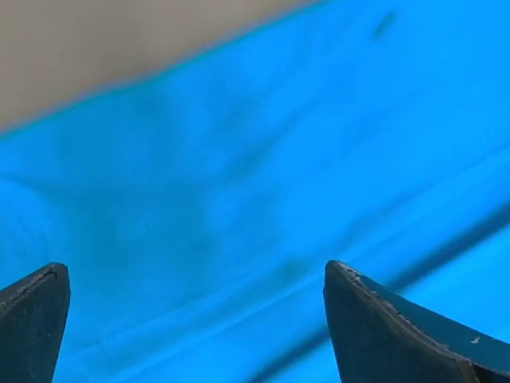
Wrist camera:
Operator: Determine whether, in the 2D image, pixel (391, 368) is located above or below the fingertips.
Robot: In the 2D image, pixel (391, 368) is below the fingertips.
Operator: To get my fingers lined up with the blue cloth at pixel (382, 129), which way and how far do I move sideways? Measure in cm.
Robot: About 8.4 cm to the right.
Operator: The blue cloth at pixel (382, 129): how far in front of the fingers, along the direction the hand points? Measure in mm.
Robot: Still 84 mm.
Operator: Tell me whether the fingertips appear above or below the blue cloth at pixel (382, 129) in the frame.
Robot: In the frame, the fingertips are below the blue cloth at pixel (382, 129).
